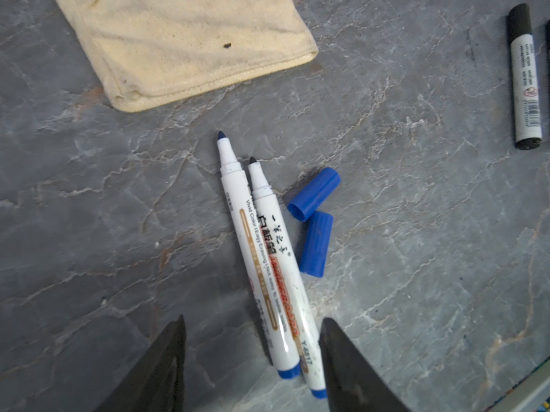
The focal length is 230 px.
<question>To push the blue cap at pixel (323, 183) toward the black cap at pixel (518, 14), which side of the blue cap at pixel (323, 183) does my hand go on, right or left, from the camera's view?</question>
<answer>Left.</answer>
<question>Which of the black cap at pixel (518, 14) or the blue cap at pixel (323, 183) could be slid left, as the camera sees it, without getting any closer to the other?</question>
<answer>The blue cap.</answer>
